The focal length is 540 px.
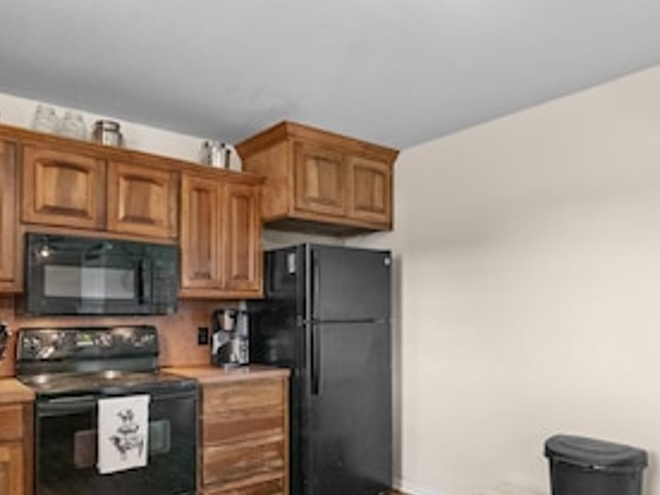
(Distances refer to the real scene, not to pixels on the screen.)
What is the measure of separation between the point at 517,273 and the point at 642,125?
980 millimetres

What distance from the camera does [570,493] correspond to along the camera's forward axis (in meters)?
2.41

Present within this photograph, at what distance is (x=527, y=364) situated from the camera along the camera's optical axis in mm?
3057

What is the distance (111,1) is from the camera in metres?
2.20

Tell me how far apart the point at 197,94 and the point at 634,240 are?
2375 mm

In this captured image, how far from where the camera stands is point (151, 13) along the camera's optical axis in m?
2.28

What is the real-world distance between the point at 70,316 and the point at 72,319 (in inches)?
1.9

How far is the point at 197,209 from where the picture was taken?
10.9 feet

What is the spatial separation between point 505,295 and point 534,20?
1534mm

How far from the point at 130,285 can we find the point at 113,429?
0.82 m

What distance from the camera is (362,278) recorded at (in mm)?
3531

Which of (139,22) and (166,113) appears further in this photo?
(166,113)

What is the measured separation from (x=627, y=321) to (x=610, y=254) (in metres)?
0.35

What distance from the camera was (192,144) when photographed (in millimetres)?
3742

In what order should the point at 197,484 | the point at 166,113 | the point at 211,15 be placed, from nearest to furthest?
the point at 211,15
the point at 197,484
the point at 166,113

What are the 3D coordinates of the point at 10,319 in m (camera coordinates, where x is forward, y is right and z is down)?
(2.90, -1.69, 0.41)

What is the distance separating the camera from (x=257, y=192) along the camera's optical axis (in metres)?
3.58

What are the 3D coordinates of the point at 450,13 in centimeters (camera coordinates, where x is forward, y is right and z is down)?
(226, 49, -90)

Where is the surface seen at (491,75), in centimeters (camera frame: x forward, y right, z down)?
(281, 82, -83)

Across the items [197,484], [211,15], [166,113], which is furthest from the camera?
[166,113]

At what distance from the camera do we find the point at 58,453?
7.79ft

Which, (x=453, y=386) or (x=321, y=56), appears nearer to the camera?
(x=321, y=56)
